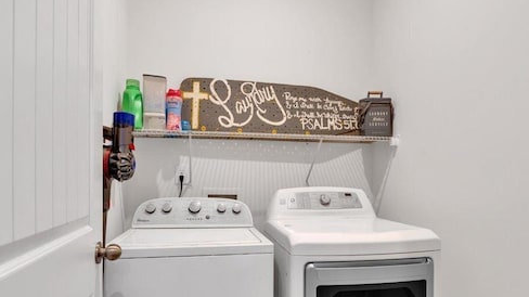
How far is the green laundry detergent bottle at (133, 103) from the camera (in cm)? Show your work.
Edges: (135, 78), (135, 128)
Actual size ≈ 27.4 cm
Size in pixels = 128 - 78 = 50 px
Focal length ≈ 310 px
Depth = focal length · actual size / size in pixels = 310 · 27.4 / 50 = 169.9 cm
